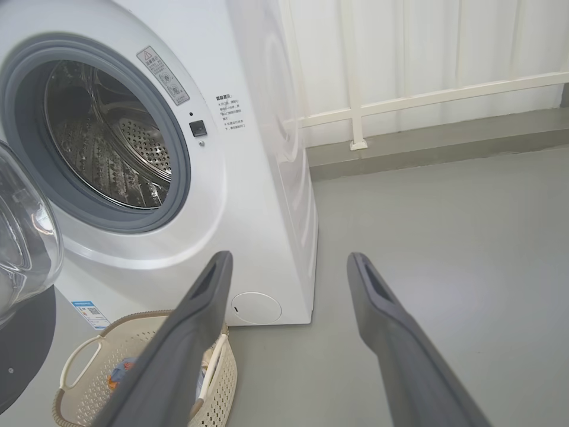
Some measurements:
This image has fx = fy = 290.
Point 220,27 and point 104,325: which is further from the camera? point 104,325
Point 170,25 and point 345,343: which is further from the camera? point 345,343
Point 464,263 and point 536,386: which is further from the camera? point 464,263
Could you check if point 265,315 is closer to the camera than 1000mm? Yes.
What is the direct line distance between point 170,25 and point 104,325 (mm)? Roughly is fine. 720
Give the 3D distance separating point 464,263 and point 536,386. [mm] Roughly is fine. 314
